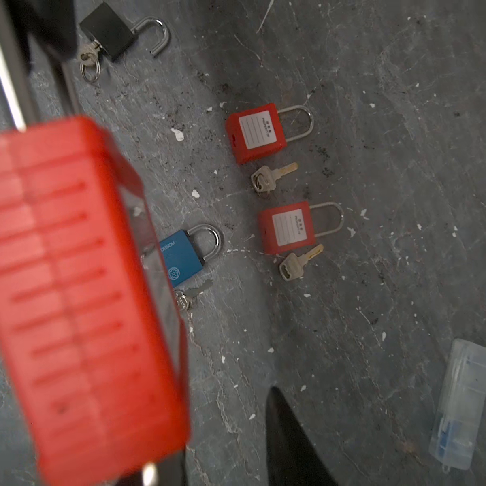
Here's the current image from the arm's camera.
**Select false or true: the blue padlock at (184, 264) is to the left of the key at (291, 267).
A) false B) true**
B) true

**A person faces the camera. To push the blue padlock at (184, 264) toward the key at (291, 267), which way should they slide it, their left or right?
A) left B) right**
A) left

